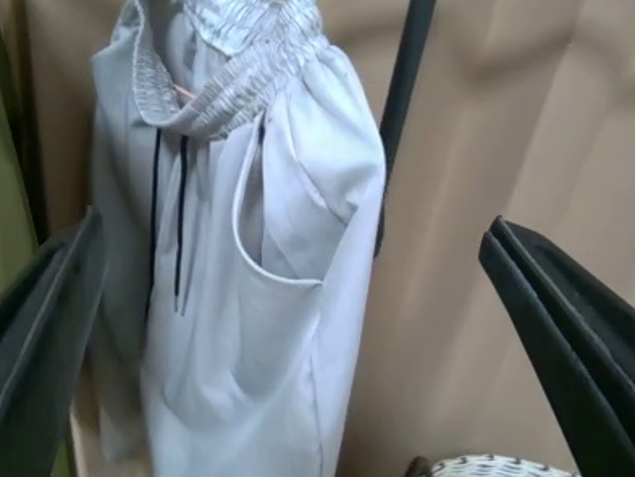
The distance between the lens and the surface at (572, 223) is 77.5 cm.
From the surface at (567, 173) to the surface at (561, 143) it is 4.8 cm.
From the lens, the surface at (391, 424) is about 97.5 cm away.
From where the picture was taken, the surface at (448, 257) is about 77.7 cm away.
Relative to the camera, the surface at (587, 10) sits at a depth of 61.9 cm.
